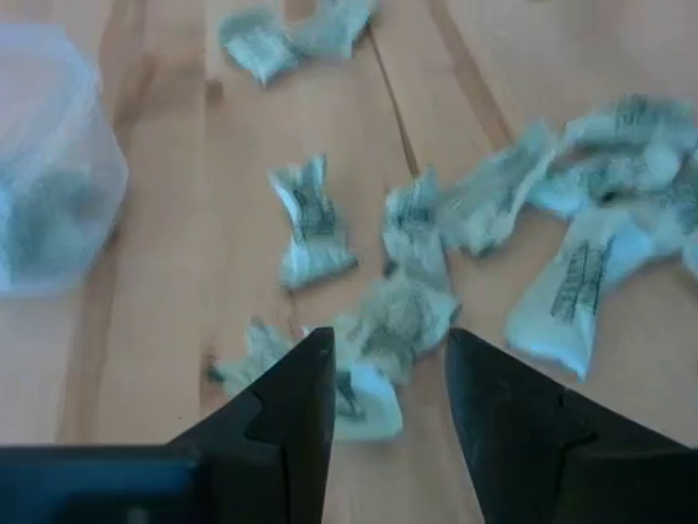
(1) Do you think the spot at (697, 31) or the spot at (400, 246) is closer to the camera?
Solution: the spot at (400, 246)
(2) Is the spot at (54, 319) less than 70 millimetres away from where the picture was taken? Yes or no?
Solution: no
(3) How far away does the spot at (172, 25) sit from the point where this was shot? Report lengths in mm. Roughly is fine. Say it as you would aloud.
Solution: two hundred sixty-two millimetres
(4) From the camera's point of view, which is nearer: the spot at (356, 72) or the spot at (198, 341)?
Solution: the spot at (198, 341)
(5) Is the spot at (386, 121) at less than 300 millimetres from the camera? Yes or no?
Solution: yes
